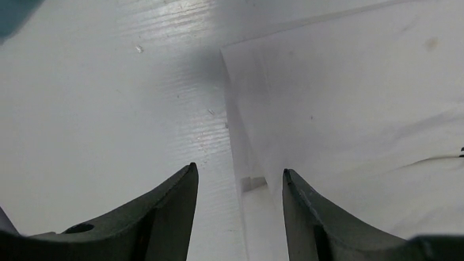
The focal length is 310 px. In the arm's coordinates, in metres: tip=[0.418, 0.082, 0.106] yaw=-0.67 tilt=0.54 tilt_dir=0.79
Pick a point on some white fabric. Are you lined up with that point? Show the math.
White fabric: at (367, 101)
Going straight down, the gripper lands at: (237, 119)
Gap right in the picture ≈ 0.099 m
Gap up in the picture ≈ 0.013 m
Picture right, in the arm's axes = (cos(yaw), sin(yaw)) = (cos(-0.67), sin(-0.67)) = (0.784, -0.621)
Picture up, in the arm's axes = (-sin(yaw), cos(yaw)) = (0.621, 0.784)
Move = gap right × picture right + gap up × picture up = 0.099 × (0.784, -0.621) + 0.013 × (0.621, 0.784) = (0.086, -0.051) m
Goal = tip + move = (0.418, 0.082) + (0.086, -0.051) = (0.504, 0.031) m
Length of the move = √(0.086² + (-0.051)²) = 0.100 m
Lined up (within 0.02 m)? 0.100 ≥ 0.02, so no
